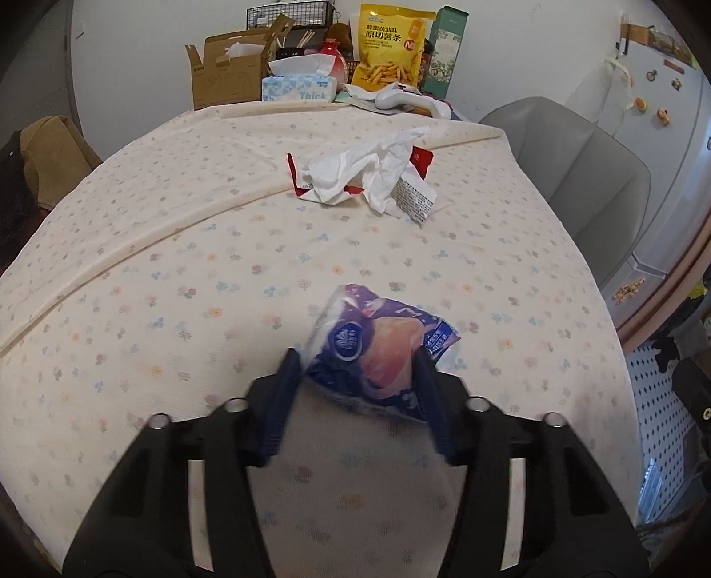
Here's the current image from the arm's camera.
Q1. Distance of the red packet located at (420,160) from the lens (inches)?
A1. 9.4 inches

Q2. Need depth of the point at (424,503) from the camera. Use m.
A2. 0.092 metres

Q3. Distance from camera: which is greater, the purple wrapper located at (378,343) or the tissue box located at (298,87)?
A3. the tissue box

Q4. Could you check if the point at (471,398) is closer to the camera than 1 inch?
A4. no

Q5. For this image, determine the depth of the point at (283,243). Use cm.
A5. 18.6 centimetres

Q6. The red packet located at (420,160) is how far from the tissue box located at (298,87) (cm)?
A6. 34.8 centimetres

